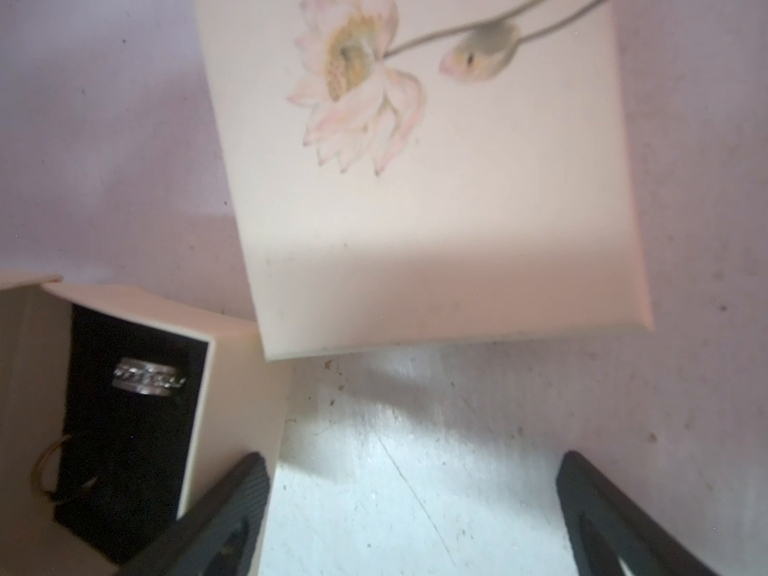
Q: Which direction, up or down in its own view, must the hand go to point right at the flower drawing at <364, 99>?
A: Up
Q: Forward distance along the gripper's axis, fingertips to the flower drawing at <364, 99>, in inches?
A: Around 0.8 in
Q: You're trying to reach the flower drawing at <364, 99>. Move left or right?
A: Left
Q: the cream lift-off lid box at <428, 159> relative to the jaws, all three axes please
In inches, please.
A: Right by 0.1 in, up by 3.1 in, forward by 0.5 in
